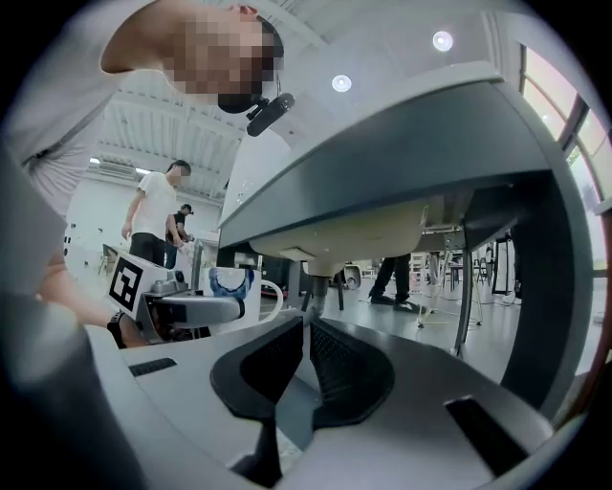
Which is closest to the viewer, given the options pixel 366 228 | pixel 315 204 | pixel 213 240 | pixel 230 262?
pixel 315 204

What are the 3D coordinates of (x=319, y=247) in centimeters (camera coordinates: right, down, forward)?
(2.2, 0.3, 24.9)

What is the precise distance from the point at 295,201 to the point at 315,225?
0.201ft

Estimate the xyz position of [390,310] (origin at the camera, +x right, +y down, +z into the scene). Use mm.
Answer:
(689, 534, 1038)

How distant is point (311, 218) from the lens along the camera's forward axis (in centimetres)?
13.8

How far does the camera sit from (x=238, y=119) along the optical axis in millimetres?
1761

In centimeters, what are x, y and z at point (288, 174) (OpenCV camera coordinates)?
(-2.5, -9.3, 17.7)

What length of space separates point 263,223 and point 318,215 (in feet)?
0.345

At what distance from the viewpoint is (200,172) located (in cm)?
287.6

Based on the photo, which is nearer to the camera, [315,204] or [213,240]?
[315,204]

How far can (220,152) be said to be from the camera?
97.74 inches

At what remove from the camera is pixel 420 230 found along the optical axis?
19.5 centimetres

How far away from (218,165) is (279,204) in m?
3.873

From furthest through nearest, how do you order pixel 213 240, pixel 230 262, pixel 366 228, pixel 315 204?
pixel 213 240 > pixel 230 262 > pixel 366 228 > pixel 315 204

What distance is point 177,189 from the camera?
10.875 feet

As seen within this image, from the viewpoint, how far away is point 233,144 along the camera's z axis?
219.0 centimetres

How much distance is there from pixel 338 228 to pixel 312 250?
0.089 m

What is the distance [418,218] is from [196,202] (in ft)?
17.111

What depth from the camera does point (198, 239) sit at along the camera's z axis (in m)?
0.762

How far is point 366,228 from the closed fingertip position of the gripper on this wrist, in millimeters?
129

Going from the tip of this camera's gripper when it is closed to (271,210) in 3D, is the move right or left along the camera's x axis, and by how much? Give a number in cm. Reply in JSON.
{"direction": "left", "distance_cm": 4.3}

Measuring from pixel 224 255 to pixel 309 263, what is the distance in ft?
1.042

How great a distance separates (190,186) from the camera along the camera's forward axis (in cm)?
348.8

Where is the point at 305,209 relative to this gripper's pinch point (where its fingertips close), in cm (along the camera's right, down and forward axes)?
(0.5, -9.0, 3.6)

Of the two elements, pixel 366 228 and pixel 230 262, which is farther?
pixel 230 262

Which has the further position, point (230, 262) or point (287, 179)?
point (230, 262)
